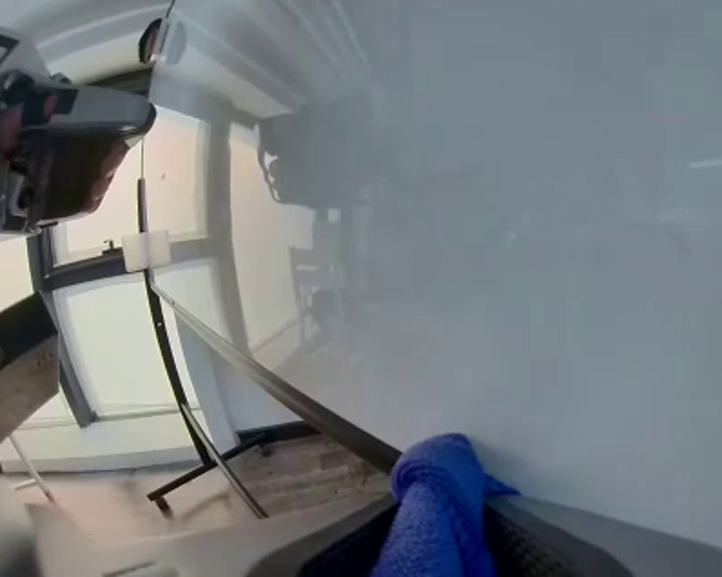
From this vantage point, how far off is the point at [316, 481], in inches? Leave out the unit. 39.2
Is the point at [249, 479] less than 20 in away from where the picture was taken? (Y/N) N.
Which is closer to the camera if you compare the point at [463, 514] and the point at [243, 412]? point at [463, 514]
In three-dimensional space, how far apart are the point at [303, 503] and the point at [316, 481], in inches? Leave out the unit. 4.4
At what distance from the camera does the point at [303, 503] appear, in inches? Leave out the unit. 35.4
